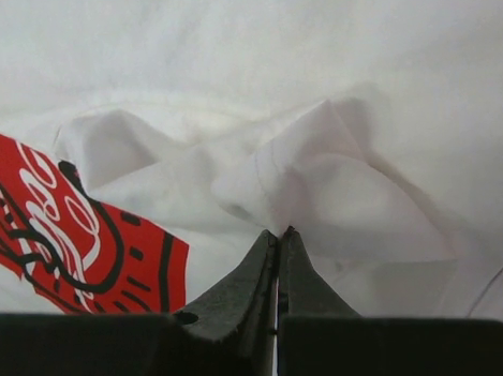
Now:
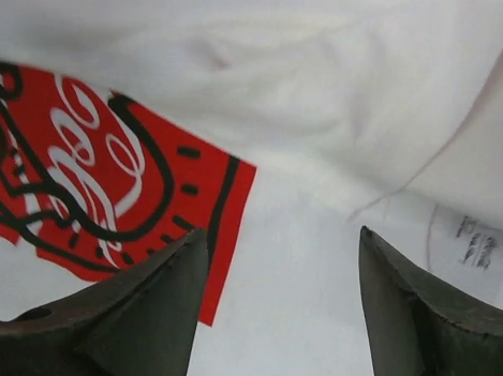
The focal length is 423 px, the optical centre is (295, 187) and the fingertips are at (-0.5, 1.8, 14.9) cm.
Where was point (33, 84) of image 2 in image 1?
[2, 146]
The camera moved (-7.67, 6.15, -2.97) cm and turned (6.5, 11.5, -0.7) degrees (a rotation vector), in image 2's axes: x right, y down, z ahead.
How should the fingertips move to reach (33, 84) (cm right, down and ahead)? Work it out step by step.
Match in image 1: (2, 146)
Lens distortion: small
Corrected for the turn = (2, 146) rotated by (-6.5, -11.5, 0.7) degrees = (-143, 186)
Disparity in x = -143 - 33 = -176 px
Pixels from centre = -143 - 295 = -438 px
Depth = (focal length * move right - pixels from centre * move ahead) / disparity = (423 * (-7.67) - (-438) * (-2.97)) / (-176) = (-3244.41 - 1300.86) / (-176) = -4545.27 / (-176) = 25.8 cm
Right of the camera ≈ -16.2 cm
Down from the camera ≈ -6.4 cm
Offset = (right, down, depth) - fingertips = (-16.2, -6.4, 25.8) - (-0.5, 1.8, 14.9) = (-15.7, -8.2, 10.9) cm
Between the fingers? no
